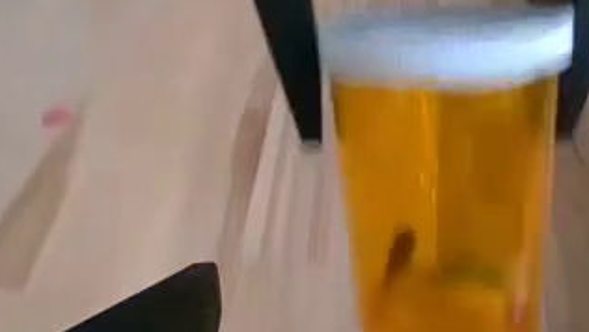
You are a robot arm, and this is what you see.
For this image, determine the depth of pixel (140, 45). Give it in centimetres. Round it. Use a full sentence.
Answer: Relative to the camera, pixel (140, 45) sits at a depth of 37 centimetres.
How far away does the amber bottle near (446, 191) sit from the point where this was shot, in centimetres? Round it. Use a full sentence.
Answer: The depth of the amber bottle near (446, 191) is 12 centimetres.
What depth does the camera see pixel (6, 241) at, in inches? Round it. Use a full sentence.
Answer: Along the camera's viewing axis, pixel (6, 241) is 12 inches out.
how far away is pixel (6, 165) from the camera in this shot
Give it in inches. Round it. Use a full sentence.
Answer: Pixel (6, 165) sits 13 inches from the camera.
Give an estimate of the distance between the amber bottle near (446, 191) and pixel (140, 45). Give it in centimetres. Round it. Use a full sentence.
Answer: The distance of the amber bottle near (446, 191) from pixel (140, 45) is about 29 centimetres.
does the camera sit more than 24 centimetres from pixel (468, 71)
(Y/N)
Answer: N
